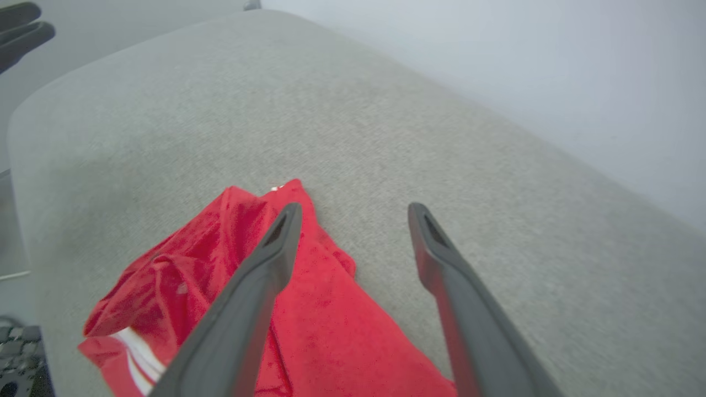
Depth-wise, the point at column 343, row 216 or the point at column 410, row 309: which comes first? Tell me briefly.
=> The point at column 410, row 309 is the nearer one.
Is it more than 70 cm from the camera to the point at column 103, row 122? (Y/N)
=> N.
Give me the range from the camera to the point at column 59, row 311. I need it in centimetres. Tell me briefly.
=> Maybe 19.9 cm.
How far would I have to move to get from the point at column 132, row 65 to the point at column 103, row 122 in a straight line (centimetres)? Tell me briefly.
=> Approximately 13.6 cm.
